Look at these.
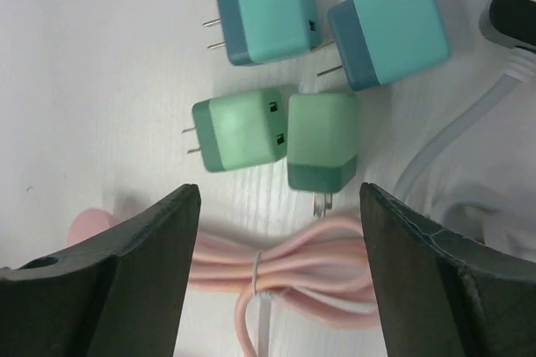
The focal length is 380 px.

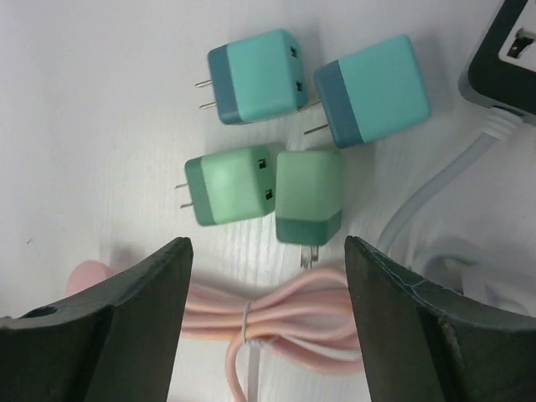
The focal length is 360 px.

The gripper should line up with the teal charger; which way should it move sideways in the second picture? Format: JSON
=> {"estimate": "right"}
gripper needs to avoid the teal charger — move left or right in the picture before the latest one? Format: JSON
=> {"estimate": "left"}
